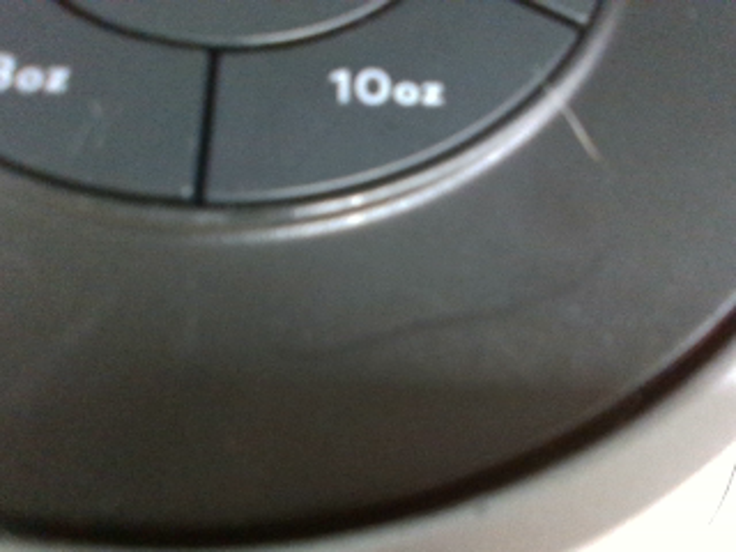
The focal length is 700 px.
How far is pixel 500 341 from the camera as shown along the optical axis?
0.047 meters

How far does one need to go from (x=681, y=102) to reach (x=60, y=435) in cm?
5.0

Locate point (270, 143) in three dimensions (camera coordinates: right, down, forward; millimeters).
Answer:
(-8, -10, 51)

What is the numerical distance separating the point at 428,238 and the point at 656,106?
0.022 meters

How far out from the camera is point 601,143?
0.054m

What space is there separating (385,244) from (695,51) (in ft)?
0.101

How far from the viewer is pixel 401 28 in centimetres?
5.6

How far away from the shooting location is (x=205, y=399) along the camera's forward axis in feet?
0.146

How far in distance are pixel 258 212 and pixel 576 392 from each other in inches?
0.97

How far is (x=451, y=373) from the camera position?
4.6 cm

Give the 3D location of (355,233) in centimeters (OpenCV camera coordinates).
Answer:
(-0.2, -0.3, 5.0)

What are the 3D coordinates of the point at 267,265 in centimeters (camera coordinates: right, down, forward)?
(-0.8, -0.1, 4.8)

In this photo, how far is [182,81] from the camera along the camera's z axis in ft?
0.173

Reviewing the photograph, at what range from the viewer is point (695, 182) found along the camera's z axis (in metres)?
0.053

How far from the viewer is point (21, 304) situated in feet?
0.152

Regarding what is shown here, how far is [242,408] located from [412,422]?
11 millimetres

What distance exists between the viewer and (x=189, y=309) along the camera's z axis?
4.7cm
